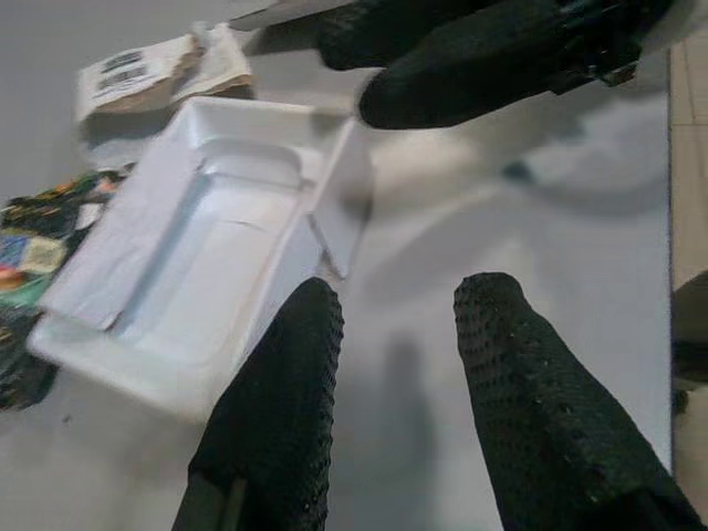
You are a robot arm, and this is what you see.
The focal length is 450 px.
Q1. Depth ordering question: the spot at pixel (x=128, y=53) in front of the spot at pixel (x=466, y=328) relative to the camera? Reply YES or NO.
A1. NO

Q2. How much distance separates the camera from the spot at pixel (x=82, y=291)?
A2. Approx. 18.6 cm

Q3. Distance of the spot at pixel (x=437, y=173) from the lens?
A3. Approx. 21.1 cm

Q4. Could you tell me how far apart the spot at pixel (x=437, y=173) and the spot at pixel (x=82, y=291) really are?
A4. Approx. 16.4 cm

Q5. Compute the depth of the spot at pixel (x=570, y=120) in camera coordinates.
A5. Approx. 20.6 cm

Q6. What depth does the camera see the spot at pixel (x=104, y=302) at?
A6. Approx. 19.0 cm

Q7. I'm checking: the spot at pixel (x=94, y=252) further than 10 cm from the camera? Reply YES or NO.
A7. YES

